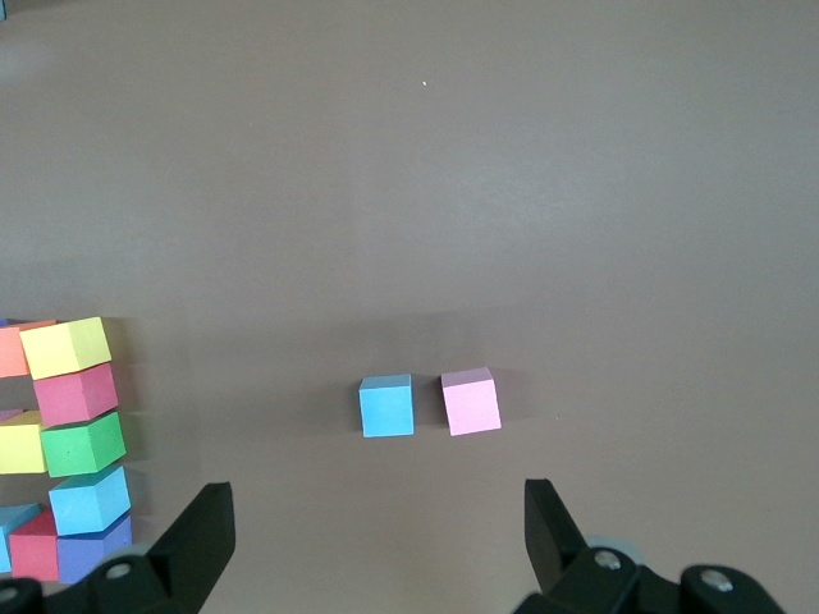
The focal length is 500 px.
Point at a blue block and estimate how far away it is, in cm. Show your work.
Pixel: (385, 395)
Edges: (384, 376), (388, 435)
Apparent size = √((388 − 384)² + (435 − 376)²) = 59 px
Actual size ≈ 7.2 cm
Depth = focal length × actual size ÷ apparent size = 500 × 7.2 ÷ 59 = 61.0 cm
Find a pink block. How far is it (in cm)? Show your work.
Pixel: (470, 397)
Edges: (466, 371), (476, 432)
Apparent size = √((476 − 466)² + (432 − 371)²) = 62 px
Actual size ≈ 7.4 cm
Depth = focal length × actual size ÷ apparent size = 500 × 7.4 ÷ 62 = 59.7 cm
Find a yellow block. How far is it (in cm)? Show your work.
Pixel: (64, 348)
Edges: (61, 323), (70, 372)
Apparent size = √((70 − 61)² + (372 − 323)²) = 50 px
Actual size ≈ 6.0 cm
Depth = focal length × actual size ÷ apparent size = 500 × 6.0 ÷ 50 = 60.0 cm
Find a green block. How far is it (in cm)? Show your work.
Pixel: (78, 448)
Edges: (78, 423), (91, 472)
Apparent size = √((91 − 78)² + (472 − 423)²) = 51 px
Actual size ≈ 6.4 cm
Depth = focal length × actual size ÷ apparent size = 500 × 6.4 ÷ 51 = 62.7 cm
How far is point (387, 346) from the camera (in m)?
0.638
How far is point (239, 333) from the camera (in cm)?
64.4
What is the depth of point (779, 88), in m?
0.579
